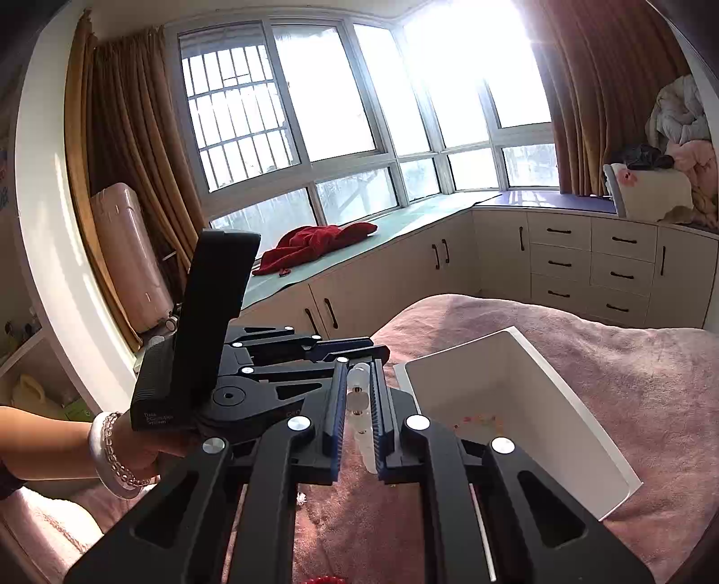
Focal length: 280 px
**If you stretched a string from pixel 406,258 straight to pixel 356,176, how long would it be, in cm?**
86.1

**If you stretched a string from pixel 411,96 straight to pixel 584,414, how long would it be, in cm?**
245.2

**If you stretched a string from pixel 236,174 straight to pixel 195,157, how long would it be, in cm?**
50.0

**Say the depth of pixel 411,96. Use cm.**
183.1

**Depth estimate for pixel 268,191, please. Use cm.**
140.9

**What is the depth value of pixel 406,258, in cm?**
122.2

